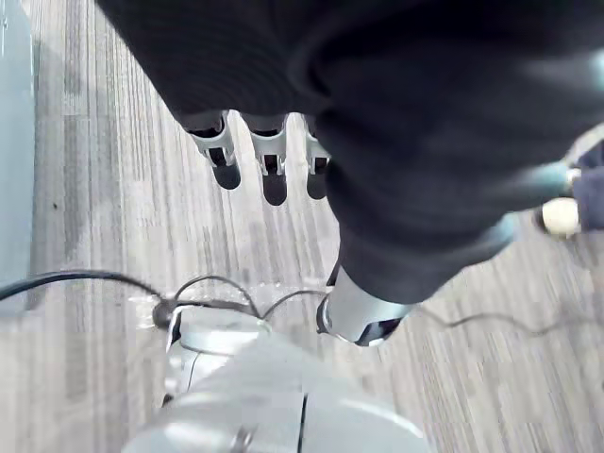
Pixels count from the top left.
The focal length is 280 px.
Q: How distant is the surface at (469,413) from the surface at (160,213)? (in centimetres) A rough figure will do. Format: JSON
A: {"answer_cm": 90}
Q: Estimate the true distance between the surface at (130,16) and the surface at (485,307). (in centimetres) A rough figure will do. Format: JSON
A: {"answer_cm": 97}
Q: The surface at (485,307) is it farther from camera than the surface at (286,75)? Format: JSON
A: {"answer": true}
Q: How far is the surface at (551,199) from me, looking through this camera? (in centimetres) A rough figure will do. Format: JSON
A: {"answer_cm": 7}
